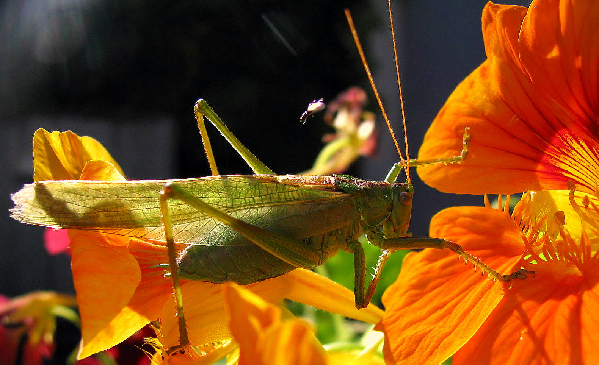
Straight-line distance, the spot at pixel (444, 178) to the katydid seen at (244, 219)? I need it in m. 0.025
I want to know how far the katydid seen at (244, 219) is from the camera. I need it in m. 0.097
Between the spot at pixel (521, 46) and the spot at pixel (342, 275), what's the distance? I need it in m. 0.054
Is the spot at pixel (342, 275) in excess of 0.3 metres from the lens? Reply YES or NO. NO.
What's the camera depth reading for the spot at pixel (521, 46)? I need it in m. 0.083
distance from camera to the spot at pixel (444, 178)? I need it in m. 0.093
Say whether the spot at pixel (482, 140) is located less than 0.04 metres from the camera that shot this. Reply YES or NO. NO.
